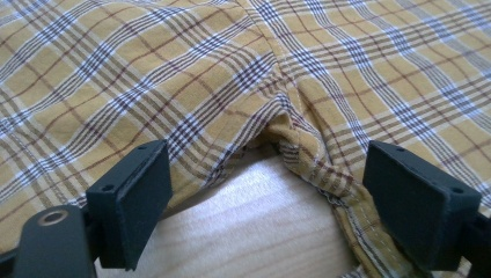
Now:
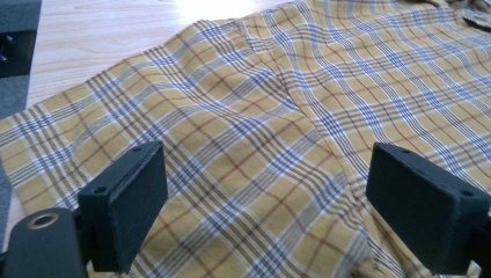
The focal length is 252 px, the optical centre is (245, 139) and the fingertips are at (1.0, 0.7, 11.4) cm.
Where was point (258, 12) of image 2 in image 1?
out of view
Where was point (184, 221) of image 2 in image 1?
[91, 104]
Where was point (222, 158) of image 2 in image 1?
[136, 40]
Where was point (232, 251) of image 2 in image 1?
[141, 131]
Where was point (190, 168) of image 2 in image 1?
[100, 53]
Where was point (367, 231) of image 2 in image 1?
[290, 100]
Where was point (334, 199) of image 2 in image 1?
[259, 78]
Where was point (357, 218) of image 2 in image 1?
[280, 90]
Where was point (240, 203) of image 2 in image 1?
[152, 82]
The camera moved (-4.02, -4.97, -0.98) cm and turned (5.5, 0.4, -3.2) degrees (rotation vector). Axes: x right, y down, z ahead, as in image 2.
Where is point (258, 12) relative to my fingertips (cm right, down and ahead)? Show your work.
In image 1: out of view, so can't triangulate
Estimated depth ≈ 23.0 cm
Right of the camera = (x − centre x) × depth / focal length = (258 − 245) × 23.0 / 252 = 1.2 cm
Down from the camera = (y − centre y) × depth / focal length = (12 − 139) × 23.0 / 252 = -11.6 cm
From the fingertips = (right, down, depth) − fingertips = (1.2, -11.6, 23.0) − (1.0, 0.7, 11.4) = (0.2, -12.3, 11.6) cm
Between the fingers? no
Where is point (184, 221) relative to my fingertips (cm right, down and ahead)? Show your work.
In image 1: (91, 104)
Lens distortion: small
Corrected for the turn = (91, 104) rotated by (-5.5, -0.4, 3.2) degrees = (92, 120)
Disparity in y = 120 − 221 = -101 px
Pixels from centre = 120 − 139 = -19 px
Depth = (focal length × move down − pixels from centre × move ahead) / disparity = (252 × (-4.97) − (-19) × (-0.98)) / (-101) = (-1252.44 − 18.62) / (-101) = -1271.06 / (-101) = 12.6 cm
Right of the camera = (x − centre x) × depth / focal length = (184 − 245) × 12.6 / 252 = -3.1 cm
Down from the camera = (y − centre y) × depth / focal length = (221 − 139) × 12.6 / 252 = 4.1 cm
From the fingertips = (right, down, depth) − fingertips = (-3.1, 4.1, 12.6) − (1.0, 0.7, 11.4) = (-4.1, 3.4, 1.2) cm
Between the fingers? no
